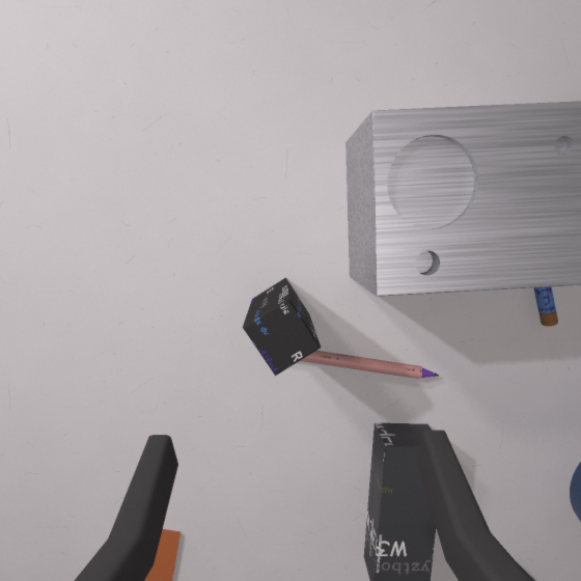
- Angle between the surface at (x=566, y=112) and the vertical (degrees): 90
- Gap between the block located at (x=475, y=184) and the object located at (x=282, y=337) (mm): 35
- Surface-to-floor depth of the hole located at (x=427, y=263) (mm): 10
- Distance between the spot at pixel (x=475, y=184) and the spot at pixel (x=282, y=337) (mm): 115
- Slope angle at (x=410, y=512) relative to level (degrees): 0
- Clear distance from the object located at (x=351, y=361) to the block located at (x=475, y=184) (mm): 51
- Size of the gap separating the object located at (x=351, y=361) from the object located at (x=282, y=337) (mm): 6
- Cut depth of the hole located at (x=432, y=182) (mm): 4
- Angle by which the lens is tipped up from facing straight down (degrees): 9
